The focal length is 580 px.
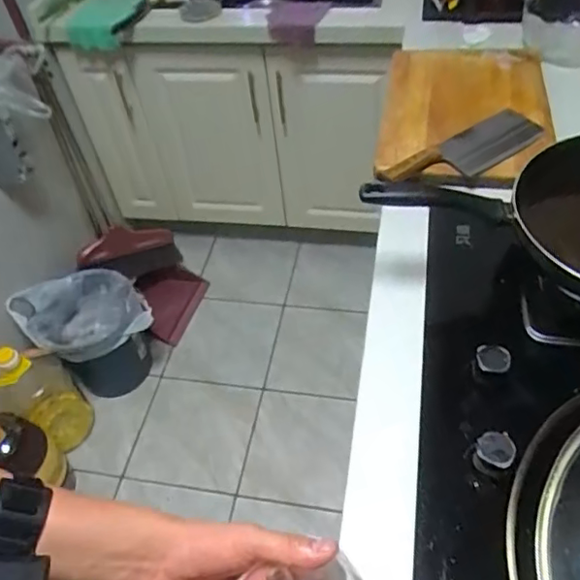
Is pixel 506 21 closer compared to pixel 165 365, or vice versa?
pixel 506 21

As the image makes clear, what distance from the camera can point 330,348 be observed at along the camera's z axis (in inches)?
66.67

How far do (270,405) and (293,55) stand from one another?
2.967ft

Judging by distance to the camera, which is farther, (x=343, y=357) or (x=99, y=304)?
(x=343, y=357)

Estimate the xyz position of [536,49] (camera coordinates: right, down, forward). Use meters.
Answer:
(0.469, -0.456, 1.102)

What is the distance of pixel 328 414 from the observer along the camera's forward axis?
1586 millimetres

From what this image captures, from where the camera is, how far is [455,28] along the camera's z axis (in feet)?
4.011

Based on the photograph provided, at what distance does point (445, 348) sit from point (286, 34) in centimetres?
86.2

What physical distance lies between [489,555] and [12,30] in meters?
1.182

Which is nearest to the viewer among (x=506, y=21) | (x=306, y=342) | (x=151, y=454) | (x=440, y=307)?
(x=440, y=307)

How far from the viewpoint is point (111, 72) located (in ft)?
4.556

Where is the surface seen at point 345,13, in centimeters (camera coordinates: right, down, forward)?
(11.6, -57.6, 120.7)

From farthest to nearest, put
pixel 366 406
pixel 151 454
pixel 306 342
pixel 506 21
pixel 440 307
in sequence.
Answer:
pixel 306 342 → pixel 151 454 → pixel 506 21 → pixel 440 307 → pixel 366 406

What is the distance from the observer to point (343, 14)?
121.0cm

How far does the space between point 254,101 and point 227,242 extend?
0.542 m

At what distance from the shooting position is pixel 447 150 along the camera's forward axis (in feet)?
3.029

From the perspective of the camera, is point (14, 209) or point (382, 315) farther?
point (14, 209)

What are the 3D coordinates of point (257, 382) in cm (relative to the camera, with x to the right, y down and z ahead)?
(-9.2, 26.3, 164.6)

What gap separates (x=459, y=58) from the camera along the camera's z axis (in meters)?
1.151

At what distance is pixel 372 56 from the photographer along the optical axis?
1.330 meters

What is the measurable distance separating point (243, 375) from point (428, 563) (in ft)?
3.673

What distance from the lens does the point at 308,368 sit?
1.668 meters

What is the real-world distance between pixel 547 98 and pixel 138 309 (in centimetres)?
105.1
